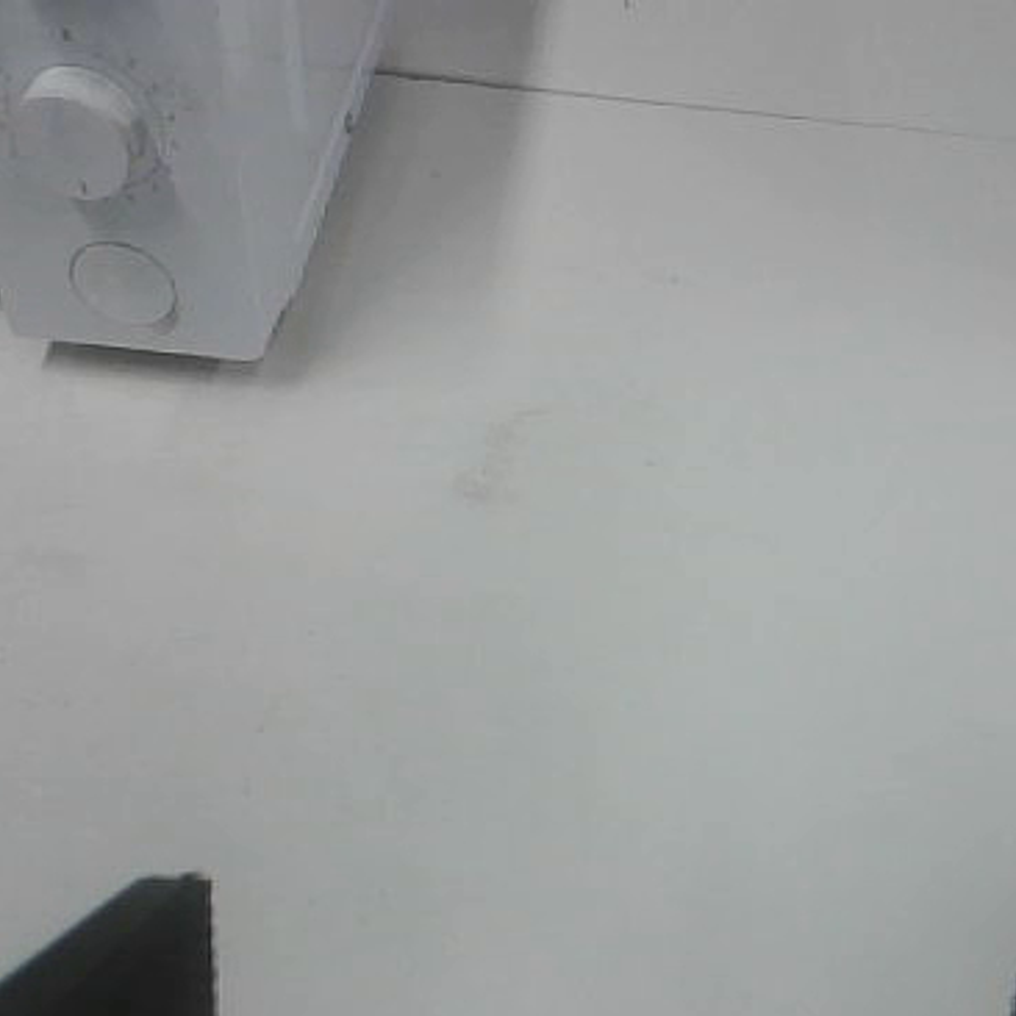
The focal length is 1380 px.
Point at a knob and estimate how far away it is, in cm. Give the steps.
Pixel: (84, 126)
Edges: (37, 175), (125, 86)
Apparent size = sqrt((125 - 37)**2 + (175 - 86)**2) = 125 px
True size ~ 3.9 cm
Depth = focal length * true size / apparent size = 1380 * 3.9 / 125 = 43.1 cm
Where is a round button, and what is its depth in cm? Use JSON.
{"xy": [126, 284], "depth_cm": 47.6}
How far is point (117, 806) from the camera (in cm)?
38.6
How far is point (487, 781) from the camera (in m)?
0.402
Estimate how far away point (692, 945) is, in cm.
37.1
